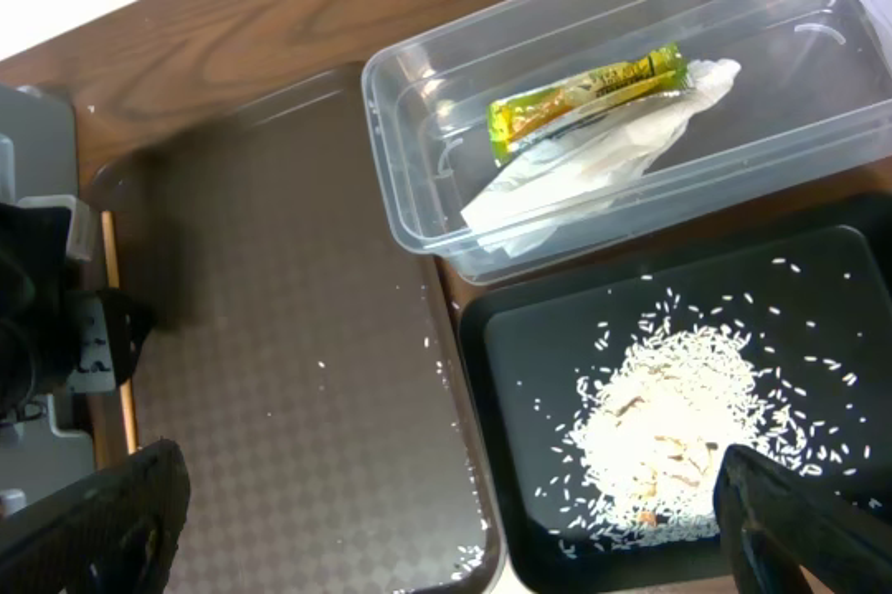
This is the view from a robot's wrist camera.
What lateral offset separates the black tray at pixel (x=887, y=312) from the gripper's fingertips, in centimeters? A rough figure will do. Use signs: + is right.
27

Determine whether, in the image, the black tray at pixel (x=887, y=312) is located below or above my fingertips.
above

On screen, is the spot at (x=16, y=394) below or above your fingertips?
above

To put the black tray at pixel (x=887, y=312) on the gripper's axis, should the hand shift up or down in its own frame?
down

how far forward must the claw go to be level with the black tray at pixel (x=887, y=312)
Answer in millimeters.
217

